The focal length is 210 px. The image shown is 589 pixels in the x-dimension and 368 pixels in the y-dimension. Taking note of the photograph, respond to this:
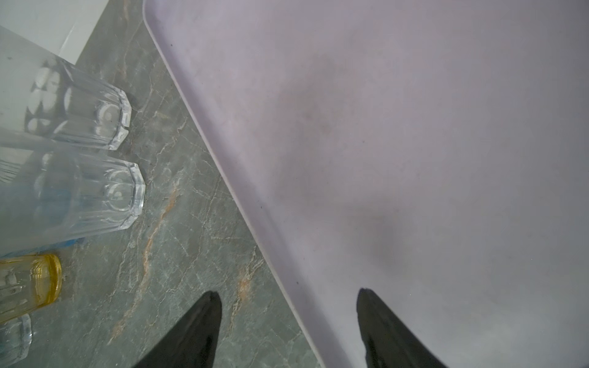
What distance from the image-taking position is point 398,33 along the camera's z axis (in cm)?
11.9

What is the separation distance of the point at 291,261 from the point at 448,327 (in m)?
0.085

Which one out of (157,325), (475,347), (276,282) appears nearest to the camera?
(475,347)

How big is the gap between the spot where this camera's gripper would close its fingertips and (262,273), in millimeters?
52

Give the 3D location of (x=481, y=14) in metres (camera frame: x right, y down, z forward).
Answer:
(0.097, -0.079, 0.103)

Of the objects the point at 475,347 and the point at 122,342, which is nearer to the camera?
the point at 475,347

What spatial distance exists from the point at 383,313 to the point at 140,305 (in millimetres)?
216

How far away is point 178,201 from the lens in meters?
0.182

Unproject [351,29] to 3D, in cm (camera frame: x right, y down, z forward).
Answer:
(4.0, -9.0, 13.0)

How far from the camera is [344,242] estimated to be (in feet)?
0.403

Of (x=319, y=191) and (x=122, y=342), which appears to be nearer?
(x=319, y=191)

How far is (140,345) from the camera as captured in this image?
0.187 meters

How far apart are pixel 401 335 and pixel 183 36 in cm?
25.7

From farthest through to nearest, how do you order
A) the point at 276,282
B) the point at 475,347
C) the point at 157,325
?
the point at 157,325
the point at 276,282
the point at 475,347

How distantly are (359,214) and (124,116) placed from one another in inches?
10.05

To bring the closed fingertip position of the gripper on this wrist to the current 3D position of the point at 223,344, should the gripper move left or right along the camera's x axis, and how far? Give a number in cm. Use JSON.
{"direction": "left", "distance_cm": 4.6}

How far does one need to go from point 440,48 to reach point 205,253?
0.196 m

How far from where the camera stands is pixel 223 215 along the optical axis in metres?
0.161

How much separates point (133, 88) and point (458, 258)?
0.311 meters

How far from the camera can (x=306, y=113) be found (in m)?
0.139

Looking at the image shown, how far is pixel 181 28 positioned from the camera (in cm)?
19.9

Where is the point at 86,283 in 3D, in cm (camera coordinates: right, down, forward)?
(-22.9, 10.8, 23.5)

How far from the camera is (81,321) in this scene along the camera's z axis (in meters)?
0.233

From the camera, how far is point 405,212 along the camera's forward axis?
0.365ft

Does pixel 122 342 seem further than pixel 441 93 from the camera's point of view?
Yes

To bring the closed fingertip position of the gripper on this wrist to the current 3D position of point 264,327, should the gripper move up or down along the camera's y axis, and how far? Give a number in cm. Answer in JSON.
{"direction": "down", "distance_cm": 4.0}

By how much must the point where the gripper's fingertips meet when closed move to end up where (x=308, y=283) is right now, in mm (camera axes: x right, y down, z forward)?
(14, 9, 35)
